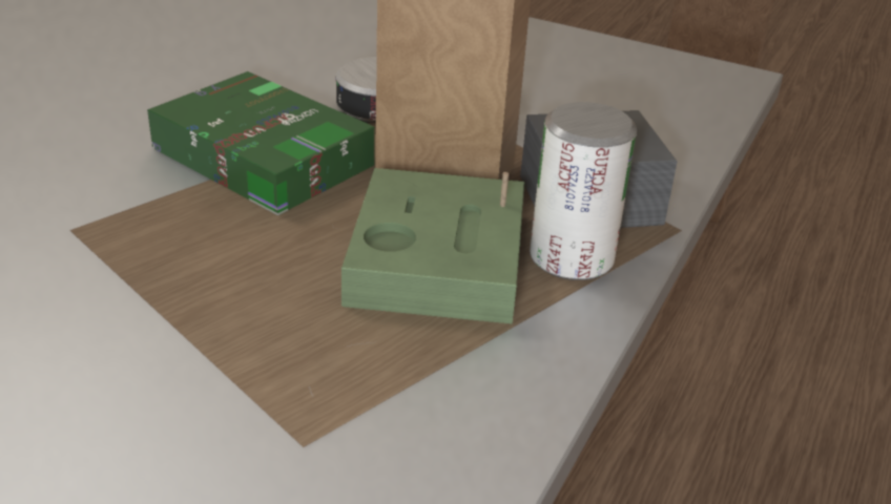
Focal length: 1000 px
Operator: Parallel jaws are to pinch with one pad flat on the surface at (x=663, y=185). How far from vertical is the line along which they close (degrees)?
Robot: Approximately 90°
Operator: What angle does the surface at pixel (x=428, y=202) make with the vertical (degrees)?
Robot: Approximately 90°
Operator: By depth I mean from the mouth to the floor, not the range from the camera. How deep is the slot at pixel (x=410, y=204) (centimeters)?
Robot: Approximately 0.5 cm
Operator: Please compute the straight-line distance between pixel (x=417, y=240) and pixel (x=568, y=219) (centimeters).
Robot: Approximately 11.2 cm
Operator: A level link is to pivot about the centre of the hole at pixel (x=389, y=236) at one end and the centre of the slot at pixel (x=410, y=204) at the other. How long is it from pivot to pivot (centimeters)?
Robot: Approximately 4.8 cm
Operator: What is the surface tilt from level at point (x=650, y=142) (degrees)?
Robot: Approximately 0°
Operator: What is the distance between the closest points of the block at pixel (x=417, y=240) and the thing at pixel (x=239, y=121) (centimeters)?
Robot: Approximately 4.3 cm
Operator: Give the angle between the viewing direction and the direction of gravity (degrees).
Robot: Approximately 56°
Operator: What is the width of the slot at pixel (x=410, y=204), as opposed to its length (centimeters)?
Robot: Approximately 0.6 cm
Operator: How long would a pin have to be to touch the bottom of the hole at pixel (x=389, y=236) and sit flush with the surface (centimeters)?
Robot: Approximately 0.8 cm
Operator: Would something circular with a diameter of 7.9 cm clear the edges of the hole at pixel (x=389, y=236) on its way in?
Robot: No
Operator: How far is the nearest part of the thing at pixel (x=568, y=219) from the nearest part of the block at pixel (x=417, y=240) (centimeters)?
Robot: Approximately 0.9 cm
